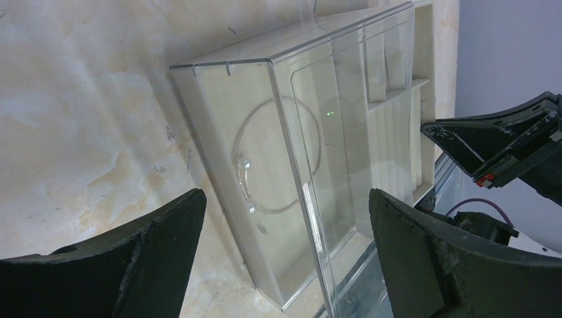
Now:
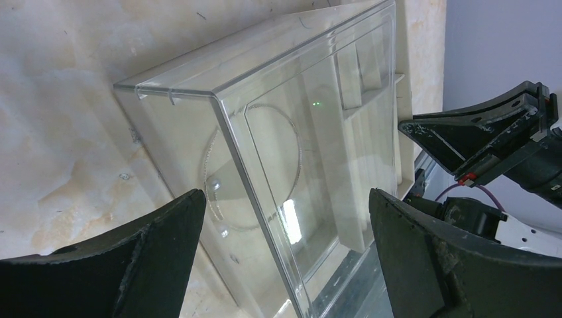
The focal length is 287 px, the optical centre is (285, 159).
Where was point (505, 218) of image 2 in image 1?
[516, 235]
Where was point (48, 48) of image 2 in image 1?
[107, 55]
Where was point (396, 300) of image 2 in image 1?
on the gripper
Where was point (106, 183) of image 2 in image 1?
[143, 173]
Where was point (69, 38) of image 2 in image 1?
[124, 47]
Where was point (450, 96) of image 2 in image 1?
[462, 113]
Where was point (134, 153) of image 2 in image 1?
[168, 148]
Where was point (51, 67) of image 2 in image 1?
[108, 71]
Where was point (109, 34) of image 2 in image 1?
[155, 44]
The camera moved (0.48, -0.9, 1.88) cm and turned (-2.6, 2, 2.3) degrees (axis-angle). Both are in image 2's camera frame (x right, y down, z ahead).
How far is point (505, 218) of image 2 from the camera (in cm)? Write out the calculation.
In image 1: (516, 235)
Lens distortion: small
Without the rotation = (516, 235) rotated by (2.6, -2, -2.3) degrees = (500, 211)
Disparity in y = 211 - 218 = -7 px, too small to triangulate
Depth ≈ 43.9 cm
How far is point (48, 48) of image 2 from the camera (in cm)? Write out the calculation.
In image 1: (107, 55)
Lens distortion: small
Without the rotation = (107, 55) rotated by (2.6, -2, -2.3) degrees = (85, 45)
Disparity in x = 85 - 48 = 37 px
Pixels from centre = 85 - 285 = -200 px
Depth = (focal length * move right - pixels from centre * move ahead) / disparity = (287 * 0.48 - (-200) * 1.88) / 37 = (137.76 - (-376)) / 37 = 513.76 / 37 = 13.9 cm
